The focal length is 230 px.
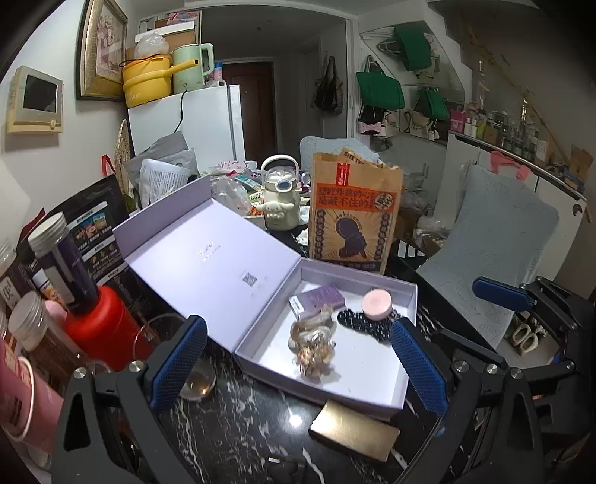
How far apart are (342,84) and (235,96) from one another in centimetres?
124.9

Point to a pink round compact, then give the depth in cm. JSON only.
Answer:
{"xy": [377, 304], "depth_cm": 31.6}

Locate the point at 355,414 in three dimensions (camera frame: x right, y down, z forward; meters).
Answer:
(0.064, 0.176, 0.197)

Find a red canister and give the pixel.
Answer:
[101,328]

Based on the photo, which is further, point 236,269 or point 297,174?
point 297,174

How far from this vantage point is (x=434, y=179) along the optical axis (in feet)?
5.689

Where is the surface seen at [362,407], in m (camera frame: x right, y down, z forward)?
(0.073, 0.171, 0.205)

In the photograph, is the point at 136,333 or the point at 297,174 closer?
the point at 136,333

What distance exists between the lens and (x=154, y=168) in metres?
0.427

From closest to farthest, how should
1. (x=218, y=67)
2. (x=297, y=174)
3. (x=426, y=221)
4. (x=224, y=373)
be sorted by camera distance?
(x=224, y=373) → (x=297, y=174) → (x=218, y=67) → (x=426, y=221)

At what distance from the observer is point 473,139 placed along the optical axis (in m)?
1.026

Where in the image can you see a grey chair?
(495,238)

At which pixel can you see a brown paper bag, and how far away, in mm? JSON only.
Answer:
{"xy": [353, 219], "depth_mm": 357}

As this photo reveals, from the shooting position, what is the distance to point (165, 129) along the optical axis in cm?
69.7

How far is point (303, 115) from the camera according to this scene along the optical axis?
2425mm

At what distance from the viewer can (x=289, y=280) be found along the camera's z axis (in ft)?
1.210

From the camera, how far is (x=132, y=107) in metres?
0.586

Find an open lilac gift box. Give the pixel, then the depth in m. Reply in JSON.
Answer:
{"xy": [372, 376], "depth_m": 0.266}

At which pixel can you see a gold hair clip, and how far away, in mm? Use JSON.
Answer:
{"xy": [314, 344], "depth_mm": 263}

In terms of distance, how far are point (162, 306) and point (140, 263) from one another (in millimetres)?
103

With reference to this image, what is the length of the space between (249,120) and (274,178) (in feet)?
10.469

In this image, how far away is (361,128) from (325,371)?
6.074 ft

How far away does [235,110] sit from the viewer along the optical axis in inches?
31.17
